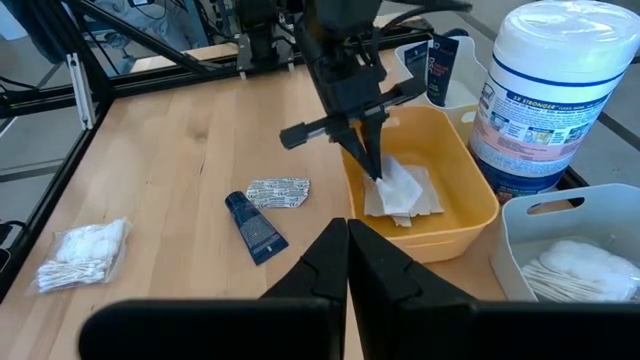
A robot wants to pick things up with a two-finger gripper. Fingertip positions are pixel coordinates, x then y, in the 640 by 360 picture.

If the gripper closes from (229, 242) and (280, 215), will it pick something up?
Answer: Yes

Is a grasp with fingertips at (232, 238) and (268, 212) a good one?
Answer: Yes

